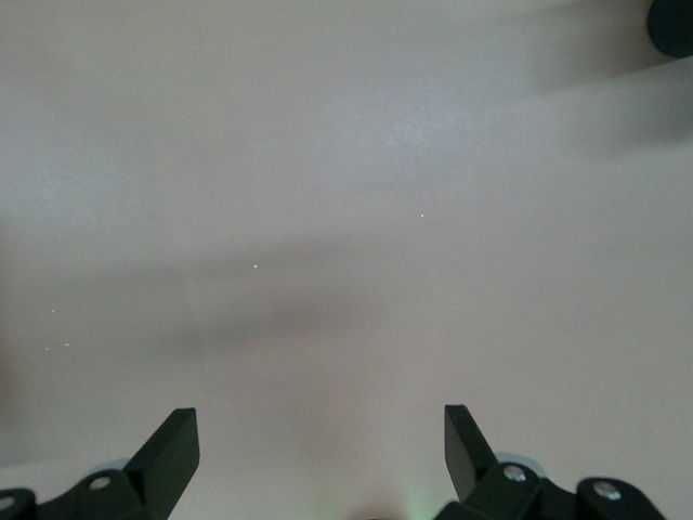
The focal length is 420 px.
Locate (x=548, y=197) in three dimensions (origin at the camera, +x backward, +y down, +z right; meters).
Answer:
(-0.567, -0.087, 0.271)

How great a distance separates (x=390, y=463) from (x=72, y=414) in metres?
0.499

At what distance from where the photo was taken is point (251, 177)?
1.857 ft

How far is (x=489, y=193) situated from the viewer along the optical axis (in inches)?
22.31

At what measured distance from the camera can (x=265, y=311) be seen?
604mm

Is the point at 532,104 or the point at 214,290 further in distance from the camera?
the point at 214,290

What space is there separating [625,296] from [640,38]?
340 millimetres

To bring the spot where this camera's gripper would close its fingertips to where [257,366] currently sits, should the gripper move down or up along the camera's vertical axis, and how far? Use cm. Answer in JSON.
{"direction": "down", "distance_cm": 9.6}

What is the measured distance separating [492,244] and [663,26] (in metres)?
0.328

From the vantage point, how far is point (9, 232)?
0.585 metres

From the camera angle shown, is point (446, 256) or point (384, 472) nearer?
point (446, 256)

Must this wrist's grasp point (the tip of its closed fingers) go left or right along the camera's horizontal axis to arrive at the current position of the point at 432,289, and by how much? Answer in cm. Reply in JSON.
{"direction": "right", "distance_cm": 12.9}

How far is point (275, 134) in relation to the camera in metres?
0.555

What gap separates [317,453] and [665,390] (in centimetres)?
53.4

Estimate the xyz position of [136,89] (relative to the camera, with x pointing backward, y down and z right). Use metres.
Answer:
(-0.545, -0.226, -0.278)

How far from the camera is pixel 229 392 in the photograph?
63.0 centimetres

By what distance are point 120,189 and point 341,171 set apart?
304 millimetres

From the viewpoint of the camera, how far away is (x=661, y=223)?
572 mm

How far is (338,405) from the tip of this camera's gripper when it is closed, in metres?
0.494

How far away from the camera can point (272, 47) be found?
0.533 m

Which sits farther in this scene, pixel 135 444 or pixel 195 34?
pixel 135 444

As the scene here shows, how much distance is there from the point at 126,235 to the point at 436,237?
434mm

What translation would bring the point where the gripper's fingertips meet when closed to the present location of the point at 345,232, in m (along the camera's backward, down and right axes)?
(-0.416, -0.100, 0.006)

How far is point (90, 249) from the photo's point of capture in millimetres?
589

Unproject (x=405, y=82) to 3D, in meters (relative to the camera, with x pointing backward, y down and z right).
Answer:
(-0.540, -0.231, 0.073)
